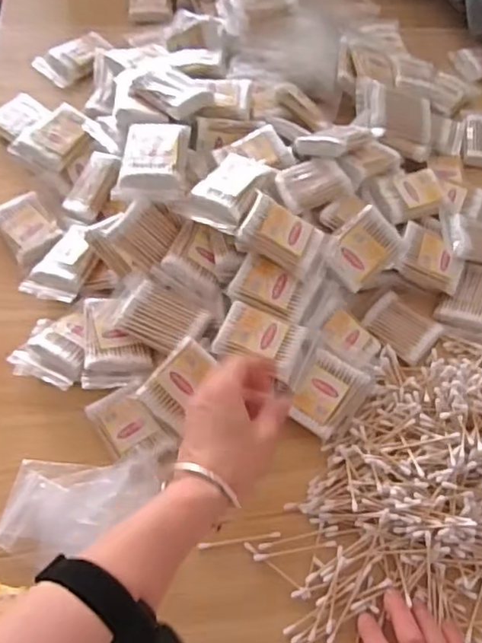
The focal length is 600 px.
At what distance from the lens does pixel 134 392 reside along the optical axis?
1.733 ft

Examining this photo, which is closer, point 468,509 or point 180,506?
point 180,506

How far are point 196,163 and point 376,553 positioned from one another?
41.6 cm

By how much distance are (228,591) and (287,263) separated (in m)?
0.287

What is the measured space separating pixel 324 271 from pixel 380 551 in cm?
25.8

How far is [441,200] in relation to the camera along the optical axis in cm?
61.0

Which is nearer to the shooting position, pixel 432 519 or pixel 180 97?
pixel 432 519

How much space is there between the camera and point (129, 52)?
77.7cm

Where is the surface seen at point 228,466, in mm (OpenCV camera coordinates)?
(-7, 98, 393)

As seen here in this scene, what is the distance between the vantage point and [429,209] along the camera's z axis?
1.994 ft

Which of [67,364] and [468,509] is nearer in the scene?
[468,509]

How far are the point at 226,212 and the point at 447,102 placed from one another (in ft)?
1.205

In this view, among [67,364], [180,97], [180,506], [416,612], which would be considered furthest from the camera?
[180,97]

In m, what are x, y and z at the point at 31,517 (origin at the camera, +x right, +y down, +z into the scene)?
(-0.164, 0.161, 0.495)

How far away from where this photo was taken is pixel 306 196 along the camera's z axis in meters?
0.581

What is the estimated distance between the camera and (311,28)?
2.486ft

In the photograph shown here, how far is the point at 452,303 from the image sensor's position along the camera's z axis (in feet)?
1.916

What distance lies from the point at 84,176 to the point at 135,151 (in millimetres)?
92

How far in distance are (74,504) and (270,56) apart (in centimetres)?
54.3

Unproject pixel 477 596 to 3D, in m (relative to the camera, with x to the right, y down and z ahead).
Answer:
(0.192, 0.225, 0.443)

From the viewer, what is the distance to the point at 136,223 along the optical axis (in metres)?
0.573

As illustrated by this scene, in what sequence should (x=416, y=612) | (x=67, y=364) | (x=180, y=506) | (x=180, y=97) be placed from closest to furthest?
(x=180, y=506), (x=416, y=612), (x=67, y=364), (x=180, y=97)

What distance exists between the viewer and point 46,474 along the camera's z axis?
20.30 inches
